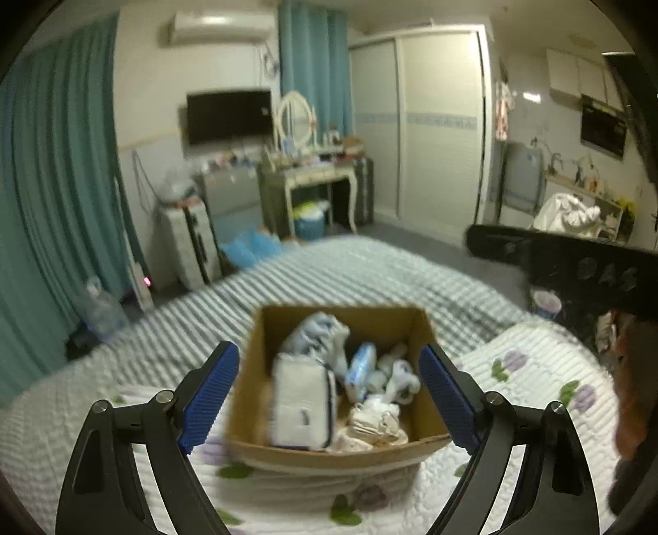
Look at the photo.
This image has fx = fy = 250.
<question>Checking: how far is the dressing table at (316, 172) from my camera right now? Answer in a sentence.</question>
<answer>I'd say 1890 millimetres.</answer>
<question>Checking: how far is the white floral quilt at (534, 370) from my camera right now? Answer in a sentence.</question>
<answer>I'd say 267 millimetres.</answer>
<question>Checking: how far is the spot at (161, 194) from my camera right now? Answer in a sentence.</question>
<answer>I'd say 1454 millimetres.</answer>
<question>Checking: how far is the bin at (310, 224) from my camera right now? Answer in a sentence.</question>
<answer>I'd say 2020 millimetres.</answer>
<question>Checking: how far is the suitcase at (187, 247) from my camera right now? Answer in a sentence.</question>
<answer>I'd say 1430 millimetres.</answer>
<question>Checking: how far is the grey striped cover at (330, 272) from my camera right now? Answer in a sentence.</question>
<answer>I'd say 547 millimetres.</answer>
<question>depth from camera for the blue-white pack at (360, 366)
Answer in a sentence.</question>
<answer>The depth is 302 millimetres.</answer>
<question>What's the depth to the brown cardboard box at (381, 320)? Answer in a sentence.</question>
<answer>The depth is 329 millimetres.</answer>
